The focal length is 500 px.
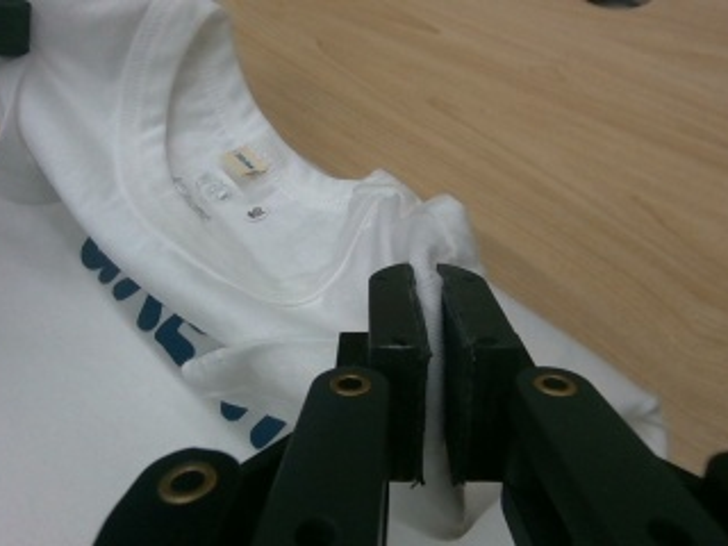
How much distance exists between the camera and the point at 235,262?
0.545 feet

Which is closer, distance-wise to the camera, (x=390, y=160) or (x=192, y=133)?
(x=192, y=133)

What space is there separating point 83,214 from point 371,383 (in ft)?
0.493

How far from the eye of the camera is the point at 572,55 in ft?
0.910

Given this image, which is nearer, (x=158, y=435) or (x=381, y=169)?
(x=158, y=435)

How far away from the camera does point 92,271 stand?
23.0 centimetres

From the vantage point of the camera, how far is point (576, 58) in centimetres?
27.6

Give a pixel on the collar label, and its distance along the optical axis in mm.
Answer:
(249, 162), 191 mm

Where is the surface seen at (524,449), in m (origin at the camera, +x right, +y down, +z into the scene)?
(0.023, 0.025, 0.069)

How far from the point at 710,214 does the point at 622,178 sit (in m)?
0.040

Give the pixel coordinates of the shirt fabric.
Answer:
(415, 235)

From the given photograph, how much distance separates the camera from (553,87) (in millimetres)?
265

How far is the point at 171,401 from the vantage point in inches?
7.56

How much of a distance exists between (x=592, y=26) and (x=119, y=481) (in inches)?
13.21

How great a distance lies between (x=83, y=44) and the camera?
0.189m

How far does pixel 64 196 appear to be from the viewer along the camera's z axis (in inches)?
7.17

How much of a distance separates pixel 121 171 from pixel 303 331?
101mm

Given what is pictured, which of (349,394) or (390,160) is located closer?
(349,394)

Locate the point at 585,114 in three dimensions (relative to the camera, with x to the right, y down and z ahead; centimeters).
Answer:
(11.5, -8.2, 25.1)
